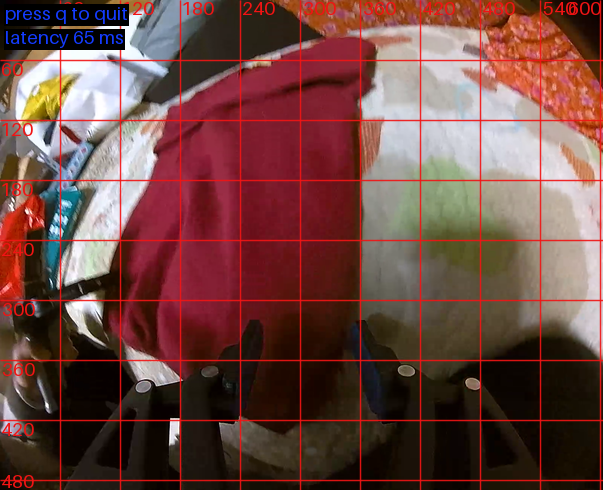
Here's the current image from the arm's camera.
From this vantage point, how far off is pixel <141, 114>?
~57.1 cm
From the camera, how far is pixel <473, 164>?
~13.0 cm
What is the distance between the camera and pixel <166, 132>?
~33.0 cm
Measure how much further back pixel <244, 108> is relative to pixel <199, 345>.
~9.7 cm
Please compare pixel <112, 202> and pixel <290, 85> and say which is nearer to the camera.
pixel <290, 85>
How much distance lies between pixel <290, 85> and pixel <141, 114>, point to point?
~77.2 cm
